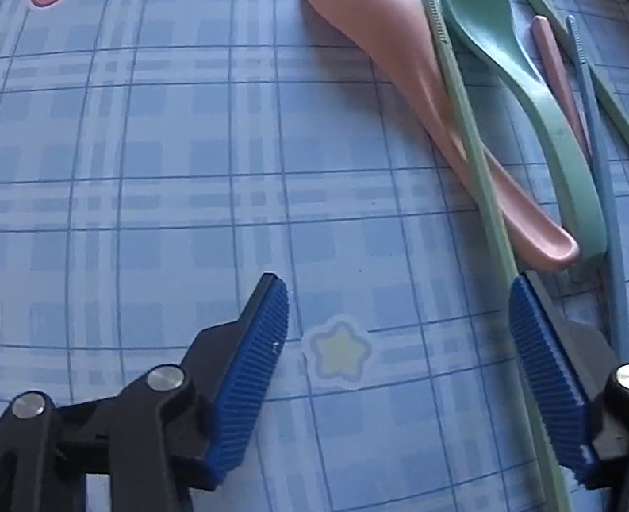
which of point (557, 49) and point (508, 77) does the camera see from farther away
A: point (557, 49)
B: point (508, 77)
A
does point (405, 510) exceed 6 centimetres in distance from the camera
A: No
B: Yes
B
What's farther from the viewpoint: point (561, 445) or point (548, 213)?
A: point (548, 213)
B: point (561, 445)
A
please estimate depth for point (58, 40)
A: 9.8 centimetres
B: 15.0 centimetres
B
